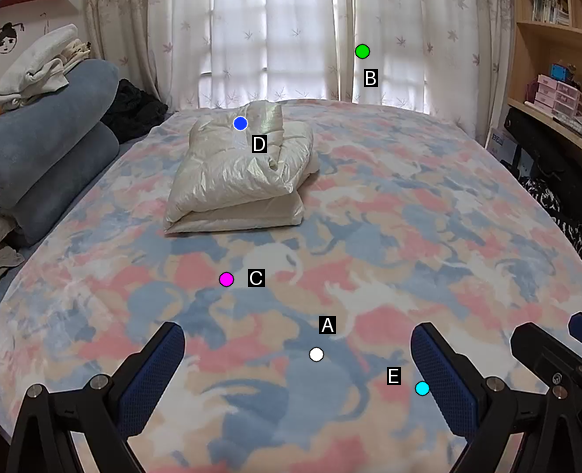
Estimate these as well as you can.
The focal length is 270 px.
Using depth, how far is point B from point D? Approx. 1010 millimetres.
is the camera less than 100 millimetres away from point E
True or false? False.
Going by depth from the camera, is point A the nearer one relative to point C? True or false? True.
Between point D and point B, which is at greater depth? Point B.
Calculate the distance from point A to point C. Approx. 193 millimetres.
